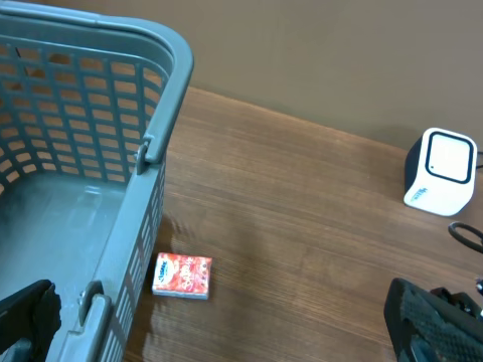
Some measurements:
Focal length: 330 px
sideways offset of the grey plastic lattice basket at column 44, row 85 from fingertips (centimeters) ... 20.5 to the left
gripper tip distance to the small red box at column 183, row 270 (centimeters) ... 34.9
approach-axis distance from the fingertips to the grey plastic lattice basket (centimeters) ... 31.2
